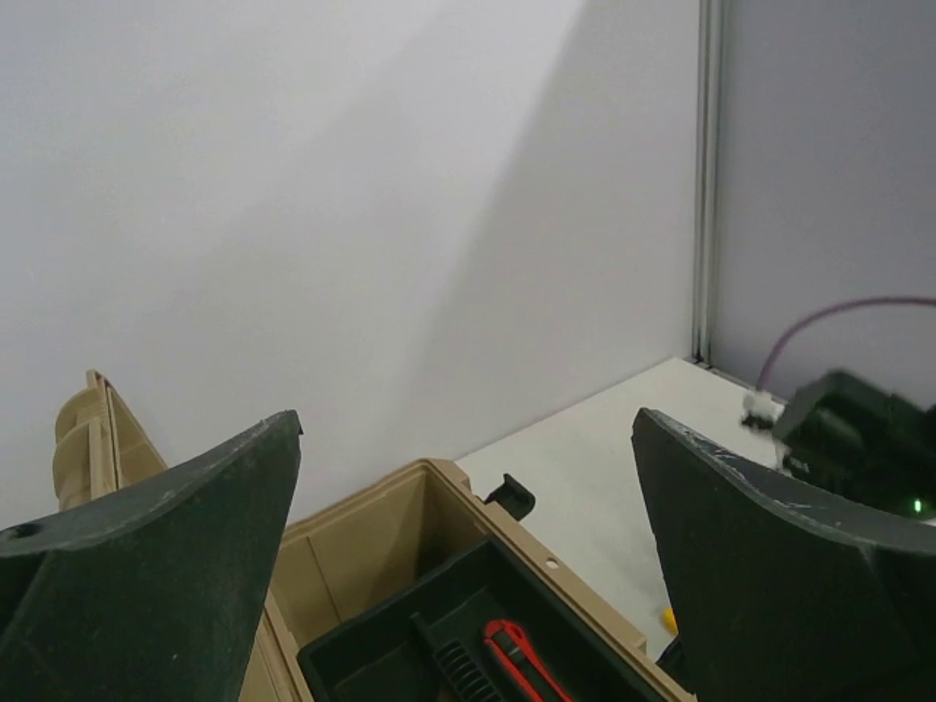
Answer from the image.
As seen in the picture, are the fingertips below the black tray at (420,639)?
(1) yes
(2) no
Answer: 2
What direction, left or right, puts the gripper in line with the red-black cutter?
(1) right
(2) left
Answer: 1
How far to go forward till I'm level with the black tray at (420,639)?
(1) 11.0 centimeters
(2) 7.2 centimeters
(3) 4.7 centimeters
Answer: 3
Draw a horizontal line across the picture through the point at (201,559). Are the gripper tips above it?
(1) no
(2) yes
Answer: 2
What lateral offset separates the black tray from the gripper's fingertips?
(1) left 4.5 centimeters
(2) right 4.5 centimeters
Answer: 1
